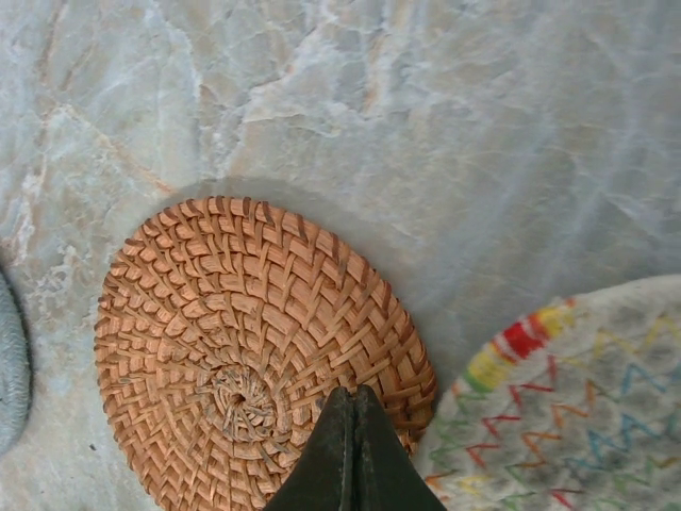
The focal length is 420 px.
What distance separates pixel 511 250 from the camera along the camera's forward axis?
3.32 inches

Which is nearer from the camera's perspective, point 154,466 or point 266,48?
point 266,48

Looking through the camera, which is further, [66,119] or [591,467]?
[66,119]

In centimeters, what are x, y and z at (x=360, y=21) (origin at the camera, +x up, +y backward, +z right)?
(5.0, -8.9, 0.3)

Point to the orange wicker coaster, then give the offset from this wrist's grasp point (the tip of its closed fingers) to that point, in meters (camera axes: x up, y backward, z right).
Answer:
[255, 341], offset (0.013, -0.012, -0.025)

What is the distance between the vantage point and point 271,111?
100 mm

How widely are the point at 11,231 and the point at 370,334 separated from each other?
0.454ft

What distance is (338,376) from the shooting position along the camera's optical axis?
9.8 centimetres

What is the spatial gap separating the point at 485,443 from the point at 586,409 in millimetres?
23

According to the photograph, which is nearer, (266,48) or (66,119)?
(266,48)

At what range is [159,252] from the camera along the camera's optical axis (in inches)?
4.56

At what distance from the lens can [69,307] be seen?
141mm

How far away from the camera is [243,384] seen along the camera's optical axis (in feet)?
0.36

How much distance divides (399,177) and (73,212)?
10.8cm

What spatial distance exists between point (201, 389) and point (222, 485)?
2.8 cm

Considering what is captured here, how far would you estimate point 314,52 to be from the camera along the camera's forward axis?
0.309ft

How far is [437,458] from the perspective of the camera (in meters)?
0.10

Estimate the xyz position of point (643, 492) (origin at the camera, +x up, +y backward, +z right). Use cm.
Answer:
(-4.4, -7.6, 5.5)
